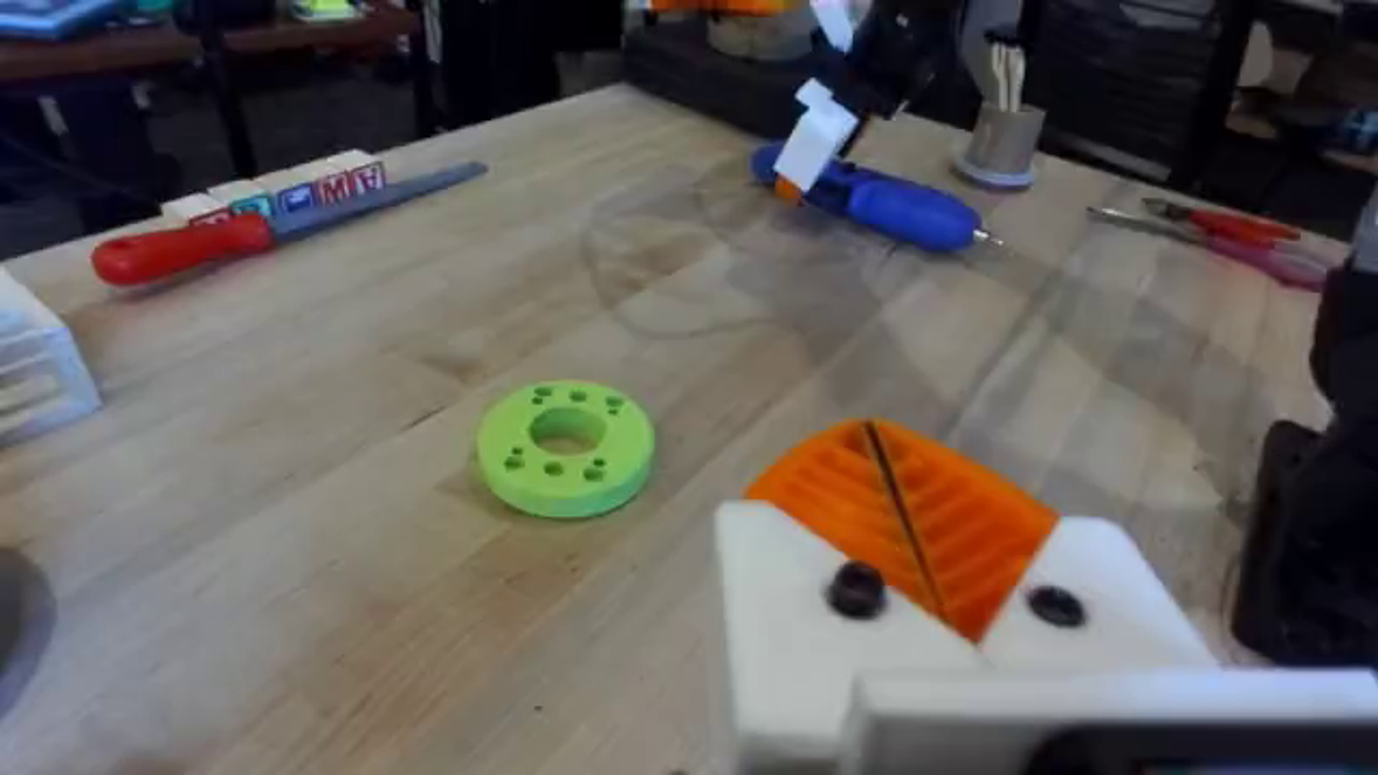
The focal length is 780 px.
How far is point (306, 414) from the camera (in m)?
0.418
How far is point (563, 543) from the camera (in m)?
0.364
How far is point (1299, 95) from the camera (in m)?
1.413
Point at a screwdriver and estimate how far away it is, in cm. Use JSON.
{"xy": [916, 214], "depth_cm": 62.4}
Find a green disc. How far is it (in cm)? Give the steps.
Position in the image: (567, 433)
Endpoints: (479, 449), (653, 449)
Apparent size = 653 − 479 = 174 px
Actual size ≈ 8.5 cm
Distance from the camera = focal length × actual size / apparent size = 780 × 8.5 / 174 = 38.1 cm
